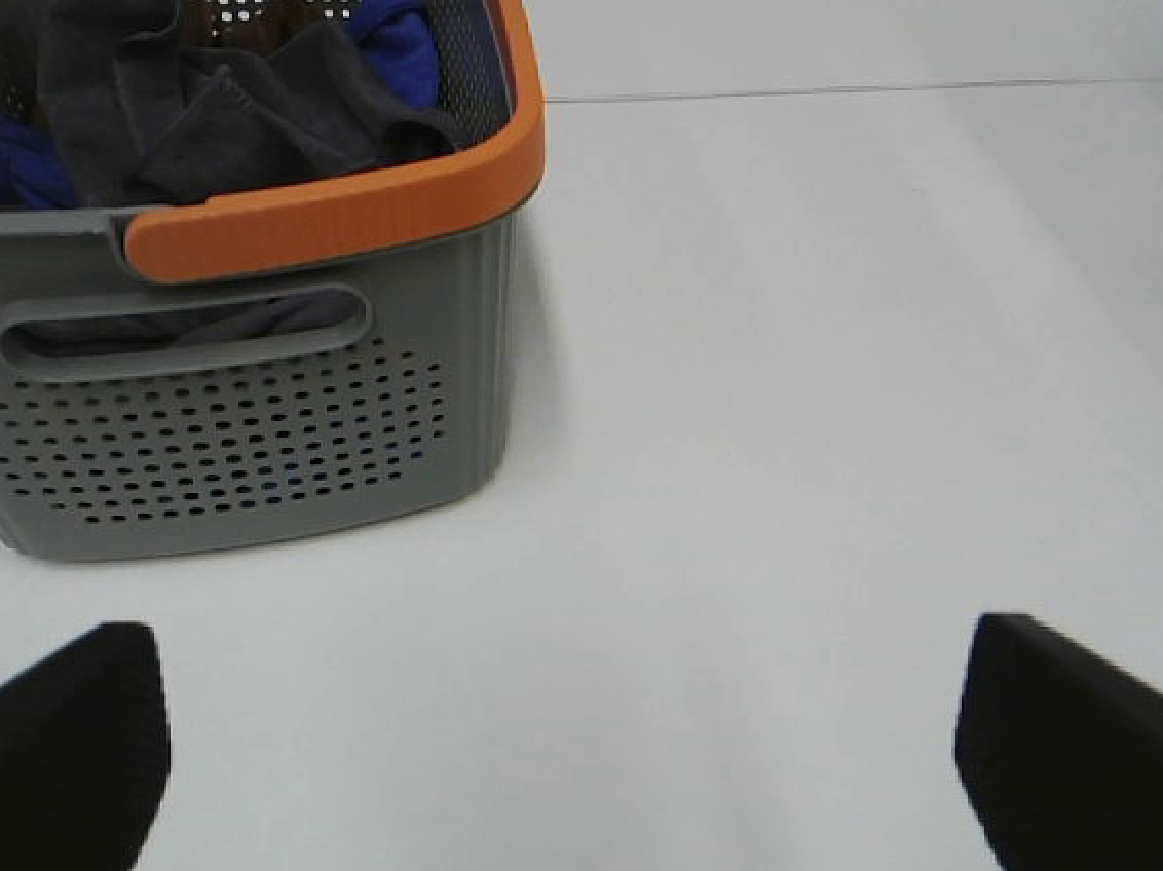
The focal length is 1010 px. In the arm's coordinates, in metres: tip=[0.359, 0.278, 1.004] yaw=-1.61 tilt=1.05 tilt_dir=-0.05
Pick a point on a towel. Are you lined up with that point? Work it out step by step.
Towel: at (220, 99)
Going straight down, the gripper lands: below the image
Gap right in the image ≈ -0.150 m
Gap up in the image ≈ 0.357 m
Image right, in the arm's axes = (cos(yaw), sin(yaw)) = (cos(-1.61), sin(-1.61)) = (-0.039, -0.999)
Image up, in the arm's axes = (-sin(yaw), cos(yaw)) = (0.999, -0.039)
Move = gap right × image right + gap up × image up = -0.150 × (-0.039, -0.999) + 0.357 × (0.999, -0.039) = (0.362, 0.136) m
New position = tip + move = (0.359, 0.278) + (0.362, 0.136) = (0.721, 0.414) m
Distance to move = √(0.362² + 0.136²) = 0.387 m
Lined up (within 0.02 m)? 0.387 ≥ 0.02, so no
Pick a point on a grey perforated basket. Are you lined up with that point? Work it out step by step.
Grey perforated basket: at (220, 438)
Going straight down, the gripper lands: below the image
Gap right in the image ≈ -0.125 m
Gap up in the image ≈ 0.192 m
Image right, in the arm's axes = (cos(yaw), sin(yaw)) = (cos(-1.61), sin(-1.61)) = (-0.039, -0.999)
Image up, in the arm's axes = (-sin(yaw), cos(yaw)) = (0.999, -0.039)
Move = gap right × image right + gap up × image up = -0.125 × (-0.039, -0.999) + 0.192 × (0.999, -0.039) = (0.197, 0.117) m
New position = tip + move = (0.359, 0.278) + (0.197, 0.117) = (0.556, 0.395) m
Distance to move = √(0.197² + 0.117²) = 0.229 m
Lined up (within 0.02 m)? 0.229 ≥ 0.02, so no
